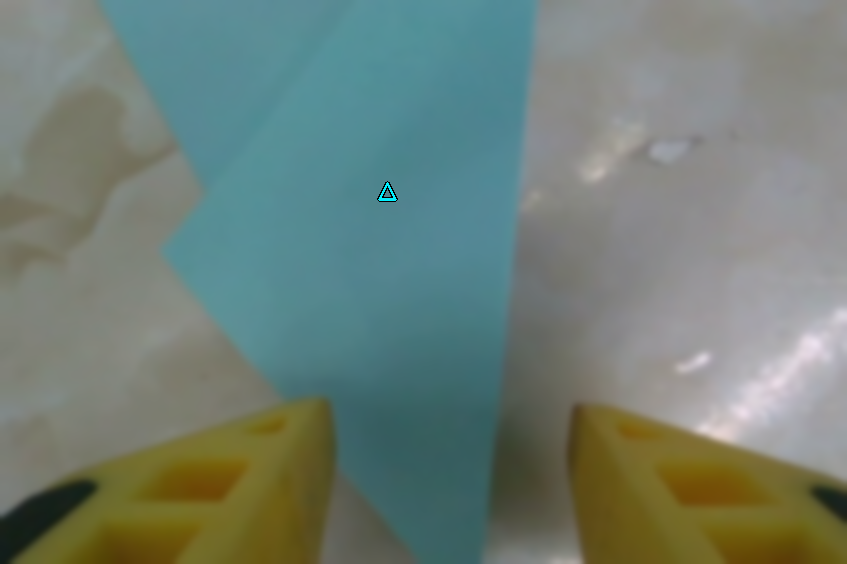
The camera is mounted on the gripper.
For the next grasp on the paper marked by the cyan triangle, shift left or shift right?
left
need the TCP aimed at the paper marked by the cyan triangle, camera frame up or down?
up
